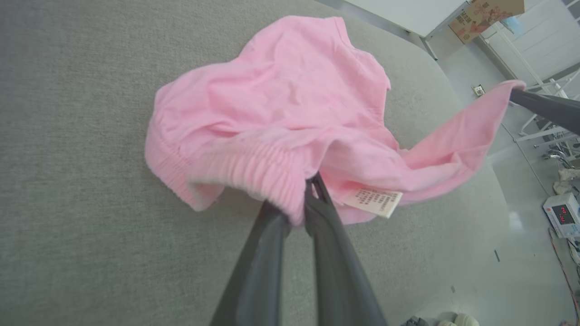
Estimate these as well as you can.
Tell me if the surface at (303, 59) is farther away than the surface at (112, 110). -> Yes.
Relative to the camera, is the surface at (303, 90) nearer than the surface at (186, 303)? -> No.
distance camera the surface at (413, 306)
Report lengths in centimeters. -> ~23.6 cm.
